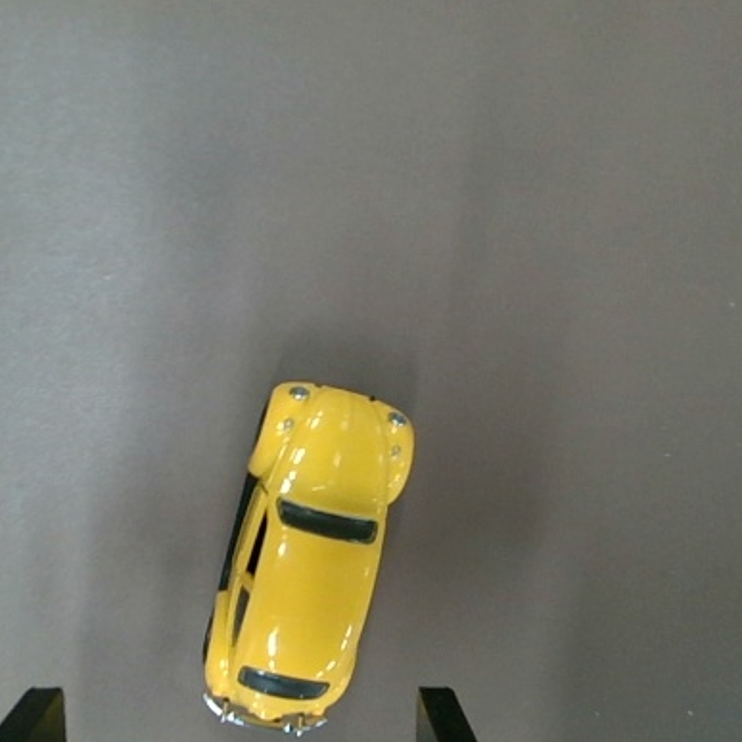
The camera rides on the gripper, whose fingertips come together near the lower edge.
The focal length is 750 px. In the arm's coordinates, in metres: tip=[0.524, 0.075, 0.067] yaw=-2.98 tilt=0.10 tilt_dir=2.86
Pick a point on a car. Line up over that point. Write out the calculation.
Car: at (330, 459)
Where the gripper would land: (236, 632)
Offset right in the image ≈ 0.029 m
Offset up in the image ≈ 0.048 m
Image right, in the arm's axes = (cos(yaw), sin(yaw)) = (cos(-2.98), sin(-2.98)) = (-0.987, -0.161)
Image up, in the arm's axes = (-sin(yaw), cos(yaw)) = (0.161, -0.987)
Move = offset right · image right + offset up · image up = 0.029 · (-0.987, -0.161) + 0.048 · (0.161, -0.987) = (-0.021, -0.052) m
Target = tip + move = (0.524, 0.075) + (-0.021, -0.052) = (0.503, 0.023) m
Distance to move = √((-0.021)² + (-0.052)²) = 0.056 m
Lined up before the move (within 0.02 m)? 0.056 ≥ 0.02, so no
